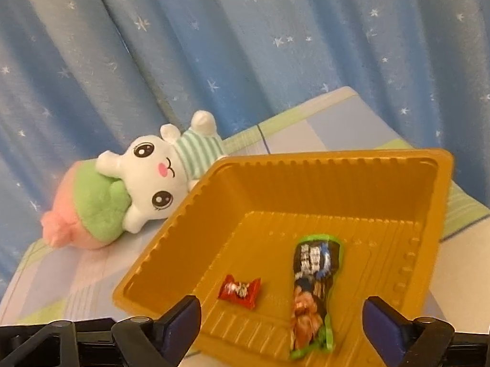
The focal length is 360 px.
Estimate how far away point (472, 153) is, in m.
0.80
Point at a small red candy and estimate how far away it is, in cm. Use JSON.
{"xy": [239, 291], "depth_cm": 32.5}
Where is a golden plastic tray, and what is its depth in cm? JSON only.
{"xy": [436, 197], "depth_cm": 24.4}
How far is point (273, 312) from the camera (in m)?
0.31
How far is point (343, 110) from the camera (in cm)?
54.3
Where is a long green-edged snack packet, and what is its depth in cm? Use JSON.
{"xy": [312, 292], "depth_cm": 28.1}
